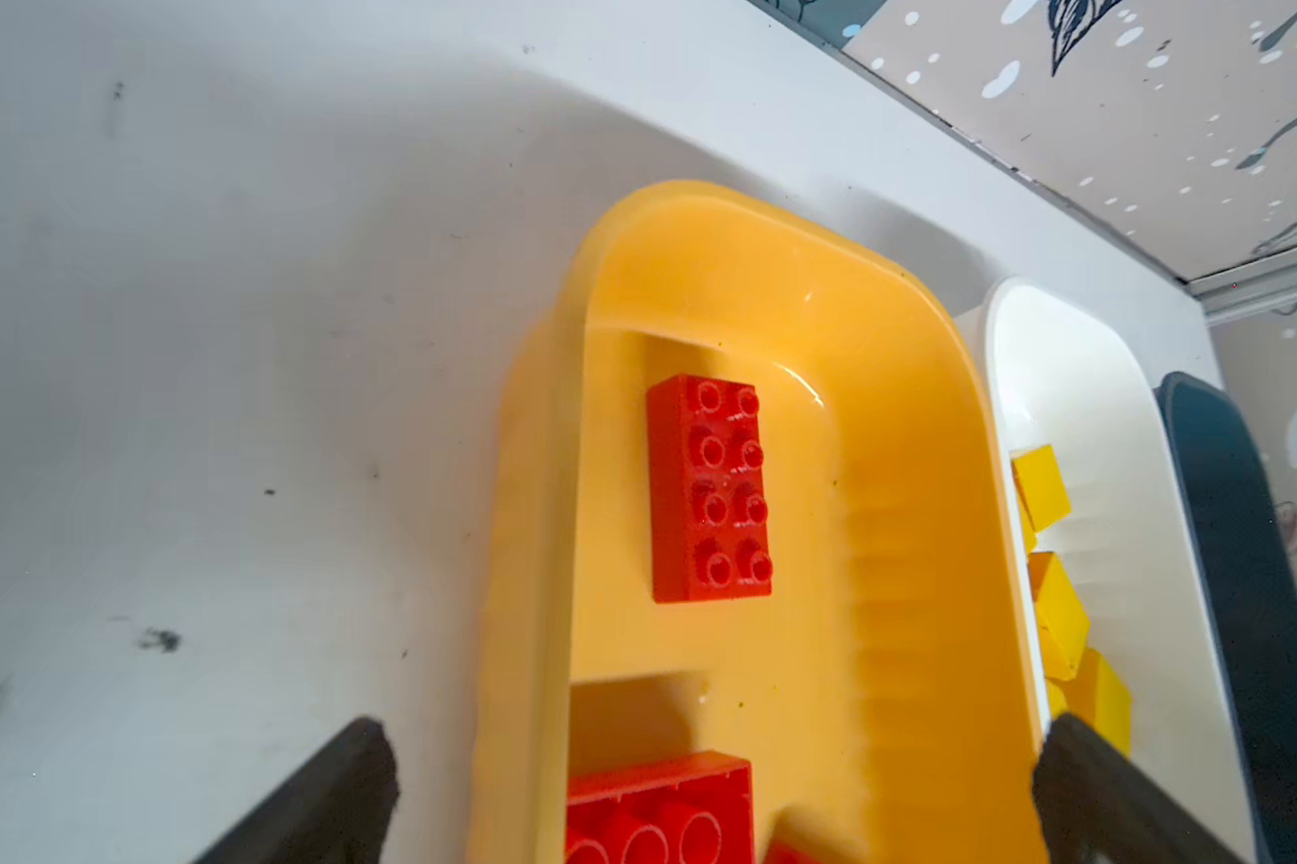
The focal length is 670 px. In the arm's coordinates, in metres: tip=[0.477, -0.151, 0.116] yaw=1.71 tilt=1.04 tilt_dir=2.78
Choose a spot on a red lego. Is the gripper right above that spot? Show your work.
Red lego: pixel (711, 561)
Spot straight below the gripper: (466, 707)
Gap right in the picture ≈ 0.056 m
Gap up in the picture ≈ 0.034 m
Picture right, in the arm's axes = (cos(yaw), sin(yaw)) = (cos(1.71), sin(1.71)) = (-0.139, 0.990)
Picture up, in the arm's axes = (-sin(yaw), cos(yaw)) = (-0.990, -0.139)
Move = gap right × picture right + gap up × picture up = 0.056 × (-0.139, 0.990) + 0.034 × (-0.990, -0.139) = (-0.041, 0.051) m
New position = tip + move = (0.477, -0.151) + (-0.041, 0.051) = (0.436, -0.100) m
Length of the move = √((-0.041)² + 0.051²) = 0.065 m
Lined up (within 0.02 m)? 0.065 ≥ 0.02, so no
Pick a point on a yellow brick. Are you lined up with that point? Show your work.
Yellow brick: pixel (1061, 611)
Spot straight below the gripper: (466, 707)
Gap right in the picture ≈ 0.239 m
Gap up in the picture ≈ 0.026 m
Picture right, in the arm's axes = (cos(yaw), sin(yaw)) = (cos(1.71), sin(1.71)) = (-0.139, 0.990)
Picture up, in the arm's axes = (-sin(yaw), cos(yaw)) = (-0.990, -0.139)
Move = gap right × picture right + gap up × picture up = 0.239 × (-0.139, 0.990) + 0.026 × (-0.990, -0.139) = (-0.059, 0.233) m
New position = tip + move = (0.477, -0.151) + (-0.059, 0.233) = (0.418, 0.082) m
Length of the move = √((-0.059)² + 0.233²) = 0.240 m
Lined up (within 0.02 m)? 0.240 ≥ 0.02, so no
